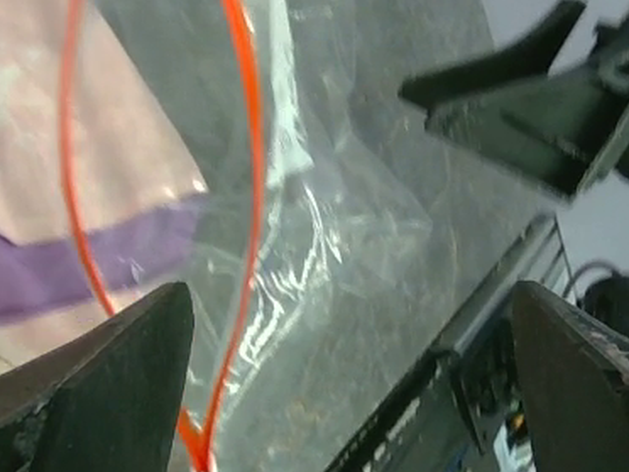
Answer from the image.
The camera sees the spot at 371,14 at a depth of 19.5 inches.
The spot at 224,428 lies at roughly 11.6 inches from the camera.
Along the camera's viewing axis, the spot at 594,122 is 12.0 inches out.
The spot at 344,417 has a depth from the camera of 14.6 inches.
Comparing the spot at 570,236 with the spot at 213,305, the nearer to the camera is the spot at 213,305.
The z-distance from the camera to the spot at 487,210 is 24.7 inches.
